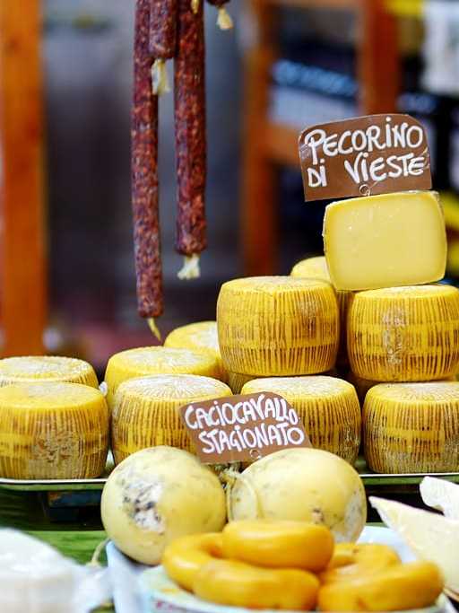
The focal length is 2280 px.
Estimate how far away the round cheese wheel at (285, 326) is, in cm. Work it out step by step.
Endpoints: (216, 324), (340, 324)
True span ≈ 13.4 cm
Span in the image = 340 − 216 = 124 px
Depth = focal length × true span ÷ span in the image = 2280 × 13.4 ÷ 124 = 246.4 cm
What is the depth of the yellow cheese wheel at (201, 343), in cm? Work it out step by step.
Endpoints: (164, 340), (227, 379)
True span ≈ 8.7 cm
Span in the image = √((227 − 164)² + (379 − 340)²) = 74 px
Depth = focal length × true span ÷ span in the image = 2280 × 8.7 ÷ 74 = 268.1 cm
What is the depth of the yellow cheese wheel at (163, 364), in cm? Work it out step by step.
Endpoints: (104, 386), (220, 360)
True span ≈ 13.0 cm
Span in the image = √((220 − 104)² + (386 − 360)²) = 119 px
Depth = focal length × true span ÷ span in the image = 2280 × 13.0 ÷ 119 = 249.1 cm
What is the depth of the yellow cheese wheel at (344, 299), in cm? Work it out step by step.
Endpoints: (295, 263), (348, 366)
True span ≈ 13.3 cm
Span in the image = √((348 − 295)² + (366 − 263)²) = 116 px
Depth = focal length × true span ÷ span in the image = 2280 × 13.3 ÷ 116 = 261.4 cm
